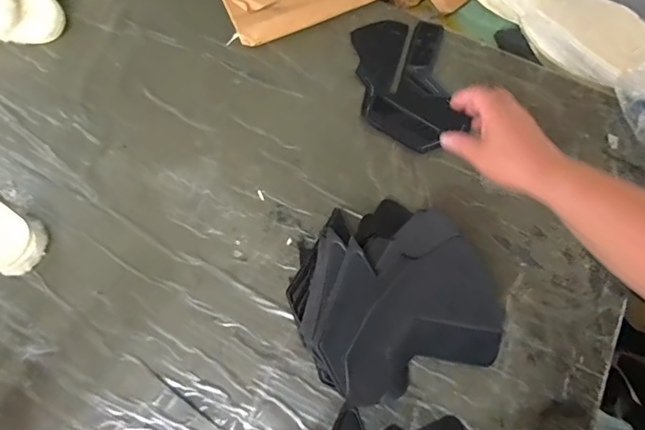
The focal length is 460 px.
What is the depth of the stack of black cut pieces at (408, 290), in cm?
48.2
